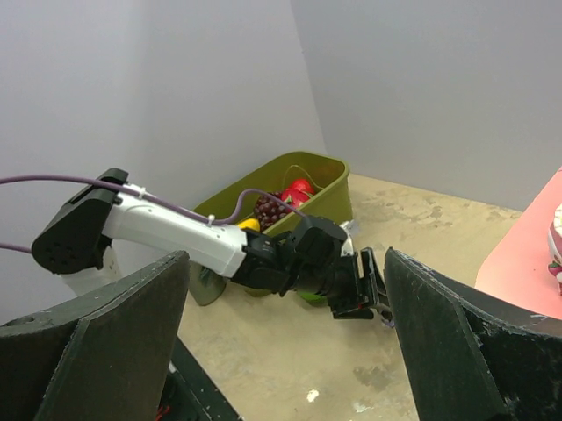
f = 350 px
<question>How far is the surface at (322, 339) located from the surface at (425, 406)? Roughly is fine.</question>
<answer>Roughly 57 cm in a straight line.</answer>
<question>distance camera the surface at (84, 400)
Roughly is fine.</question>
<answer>It's roughly 7 cm from the lens.</answer>
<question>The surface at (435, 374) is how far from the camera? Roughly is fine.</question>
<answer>Roughly 10 cm.</answer>
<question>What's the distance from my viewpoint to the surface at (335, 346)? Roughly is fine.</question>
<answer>Roughly 63 cm.</answer>
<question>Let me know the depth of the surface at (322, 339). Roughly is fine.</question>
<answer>Roughly 65 cm.</answer>
